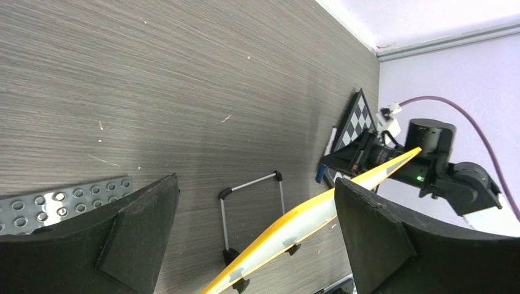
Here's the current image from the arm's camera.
Input: Along the gripper's pointing direction, would the grey studded baseplate located at (x=31, y=211) lie beyond a 7.4 cm advance?
Output: no
Input: The grey studded baseplate located at (x=31, y=211) is on the left or the right of the end effector?
Output: left
